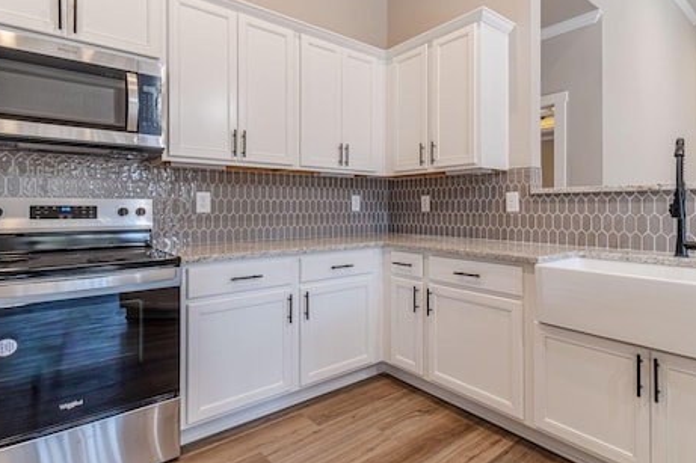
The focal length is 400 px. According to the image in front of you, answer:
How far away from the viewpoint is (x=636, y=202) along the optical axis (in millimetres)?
1945

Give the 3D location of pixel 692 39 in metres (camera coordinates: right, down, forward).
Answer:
(3.33, -1.86, 3.58)

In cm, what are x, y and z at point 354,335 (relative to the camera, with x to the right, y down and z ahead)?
(5, 63, 248)

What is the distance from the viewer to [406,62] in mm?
2667

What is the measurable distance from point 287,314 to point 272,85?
1318 mm

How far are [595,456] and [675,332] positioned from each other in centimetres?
70

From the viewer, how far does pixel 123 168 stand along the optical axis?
2.15 meters

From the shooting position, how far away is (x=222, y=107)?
7.08 ft

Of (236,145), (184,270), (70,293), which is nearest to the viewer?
(70,293)

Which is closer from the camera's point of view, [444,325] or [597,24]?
[444,325]

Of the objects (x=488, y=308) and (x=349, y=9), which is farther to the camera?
(x=349, y=9)

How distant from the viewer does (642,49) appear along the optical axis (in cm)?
335

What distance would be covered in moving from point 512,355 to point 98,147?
7.03 ft

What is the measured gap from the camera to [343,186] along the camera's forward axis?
3.07 m

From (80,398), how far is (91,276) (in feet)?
1.53

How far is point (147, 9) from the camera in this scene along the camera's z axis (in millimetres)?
1826

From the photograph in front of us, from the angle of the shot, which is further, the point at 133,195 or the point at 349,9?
the point at 349,9

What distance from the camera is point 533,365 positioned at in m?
1.83

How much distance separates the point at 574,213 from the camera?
85.8 inches

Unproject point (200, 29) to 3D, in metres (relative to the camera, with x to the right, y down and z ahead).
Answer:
(-0.76, -1.06, 2.06)

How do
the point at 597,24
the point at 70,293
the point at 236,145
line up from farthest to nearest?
the point at 597,24 > the point at 236,145 > the point at 70,293

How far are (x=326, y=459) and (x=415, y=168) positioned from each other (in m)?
1.74

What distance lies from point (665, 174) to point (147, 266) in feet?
14.4
